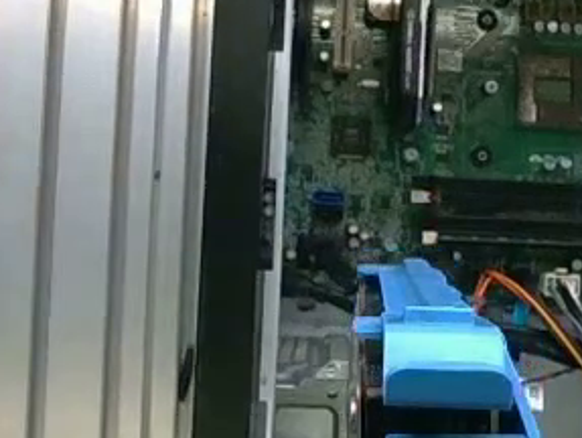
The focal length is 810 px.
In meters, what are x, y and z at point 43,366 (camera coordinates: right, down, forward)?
(-0.134, 0.080, 0.456)

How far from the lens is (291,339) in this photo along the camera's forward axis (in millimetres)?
440

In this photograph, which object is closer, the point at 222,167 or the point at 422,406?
the point at 422,406

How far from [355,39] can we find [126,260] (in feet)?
0.572

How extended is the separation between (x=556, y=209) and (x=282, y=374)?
172mm

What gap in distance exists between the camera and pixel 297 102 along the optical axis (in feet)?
1.409

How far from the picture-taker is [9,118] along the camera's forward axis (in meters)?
0.460

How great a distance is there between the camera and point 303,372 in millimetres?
442

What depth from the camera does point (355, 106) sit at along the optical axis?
0.429 meters

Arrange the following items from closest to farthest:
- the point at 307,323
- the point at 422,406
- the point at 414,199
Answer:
the point at 422,406
the point at 414,199
the point at 307,323

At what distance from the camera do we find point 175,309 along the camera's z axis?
453 mm

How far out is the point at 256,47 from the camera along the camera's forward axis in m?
0.274

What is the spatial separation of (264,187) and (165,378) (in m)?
0.211

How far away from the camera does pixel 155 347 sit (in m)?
0.454

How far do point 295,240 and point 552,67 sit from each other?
0.168 metres

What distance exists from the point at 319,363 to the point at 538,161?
163 mm

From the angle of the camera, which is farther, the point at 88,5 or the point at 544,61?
the point at 88,5

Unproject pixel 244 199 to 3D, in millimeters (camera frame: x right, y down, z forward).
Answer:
(-15, -7, 273)

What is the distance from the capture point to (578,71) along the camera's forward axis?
424 mm

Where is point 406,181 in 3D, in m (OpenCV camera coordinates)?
(0.062, -0.020, 0.428)

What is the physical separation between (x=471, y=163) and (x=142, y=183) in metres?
0.181

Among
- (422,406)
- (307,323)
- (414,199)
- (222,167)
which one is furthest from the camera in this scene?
(307,323)

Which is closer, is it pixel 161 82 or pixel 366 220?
pixel 366 220
